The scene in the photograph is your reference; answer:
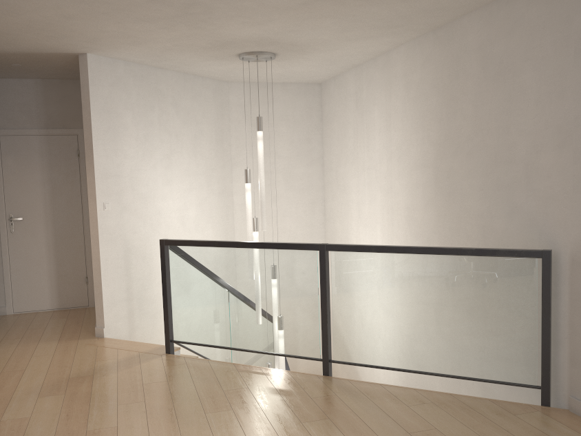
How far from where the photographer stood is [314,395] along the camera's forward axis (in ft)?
13.7

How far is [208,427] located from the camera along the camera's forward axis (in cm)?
372

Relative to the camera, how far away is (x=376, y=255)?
14.2ft

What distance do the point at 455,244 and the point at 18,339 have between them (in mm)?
4246

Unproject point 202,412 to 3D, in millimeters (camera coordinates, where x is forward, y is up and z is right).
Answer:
(3952, -1264, -569)

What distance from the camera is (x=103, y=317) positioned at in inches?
234

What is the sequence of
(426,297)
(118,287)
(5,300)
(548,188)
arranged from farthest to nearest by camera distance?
(5,300), (118,287), (426,297), (548,188)

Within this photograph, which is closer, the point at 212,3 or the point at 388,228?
the point at 212,3

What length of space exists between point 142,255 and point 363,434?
3.61 metres

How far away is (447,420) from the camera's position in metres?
3.66

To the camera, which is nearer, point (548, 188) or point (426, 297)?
point (548, 188)

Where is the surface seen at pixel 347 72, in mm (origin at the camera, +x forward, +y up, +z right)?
(7109, 1684, 669)

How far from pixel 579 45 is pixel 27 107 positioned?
593cm

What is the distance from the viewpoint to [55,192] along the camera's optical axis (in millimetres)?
7272

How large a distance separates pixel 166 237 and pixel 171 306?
154 cm

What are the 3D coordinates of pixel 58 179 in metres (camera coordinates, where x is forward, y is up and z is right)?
(7.27, 0.45, -2.72)

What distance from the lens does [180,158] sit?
693 centimetres

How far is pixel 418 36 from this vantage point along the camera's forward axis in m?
5.38

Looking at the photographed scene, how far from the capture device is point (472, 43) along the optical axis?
4.60 meters

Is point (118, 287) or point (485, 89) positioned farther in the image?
point (118, 287)

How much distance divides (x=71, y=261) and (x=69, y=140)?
1.42 m

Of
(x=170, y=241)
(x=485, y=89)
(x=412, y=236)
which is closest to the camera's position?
(x=485, y=89)

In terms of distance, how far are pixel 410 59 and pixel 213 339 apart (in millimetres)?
3058
